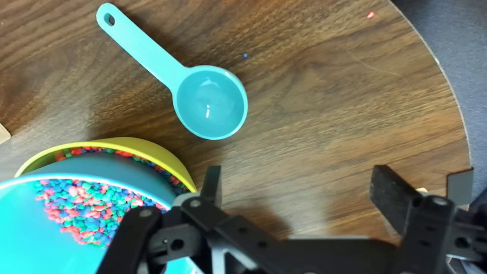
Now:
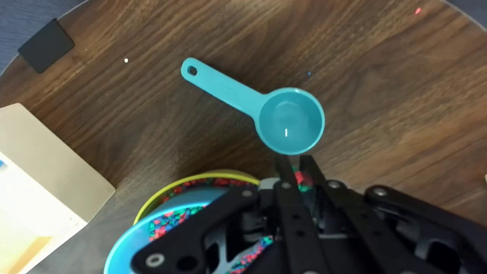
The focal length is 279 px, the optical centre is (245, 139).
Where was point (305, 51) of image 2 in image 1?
[245, 29]
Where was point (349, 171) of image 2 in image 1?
[271, 166]
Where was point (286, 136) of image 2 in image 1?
[207, 118]
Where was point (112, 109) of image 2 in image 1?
[9, 43]
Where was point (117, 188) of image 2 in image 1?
[13, 134]
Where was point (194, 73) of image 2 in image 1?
[112, 23]
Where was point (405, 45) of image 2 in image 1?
[350, 48]
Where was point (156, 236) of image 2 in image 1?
[46, 197]
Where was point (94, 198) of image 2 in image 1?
out of view
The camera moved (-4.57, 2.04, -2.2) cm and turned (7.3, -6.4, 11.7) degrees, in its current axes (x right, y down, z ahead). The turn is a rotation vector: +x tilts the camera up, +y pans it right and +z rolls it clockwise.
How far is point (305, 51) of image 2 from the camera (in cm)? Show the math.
Same point in image 1: (245, 29)
Lens distortion: small
Without the rotation = (245, 29) rotated by (-7.3, 6.4, -11.7) degrees = (257, 67)
Shift in x = 257 - 305 = -48 px
Pixels from centre = 257 - 245 = 12 px
Depth = (focal length × move right - pixels from centre × move ahead) / shift = (279 × (-4.57) - 12 × (-2.2)) / (-48) = (-1275.03 - (-26.4)) / (-48) = -1248.63 / (-48) = 26.0 cm
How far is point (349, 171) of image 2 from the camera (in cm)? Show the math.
Same point in image 1: (271, 166)
Lens distortion: small
Without the rotation = (271, 166) rotated by (-7.3, 6.4, -11.7) degrees = (312, 194)
Shift in x = 312 - 349 = -37 px
Pixels from centre = 312 - 245 = 67 px
Depth = (focal length × move right - pixels from centre × move ahead) / shift = (279 × (-4.57) - 67 × (-2.2)) / (-37) = (-1275.03 - (-147.4)) / (-37) = -1127.63 / (-37) = 30.5 cm
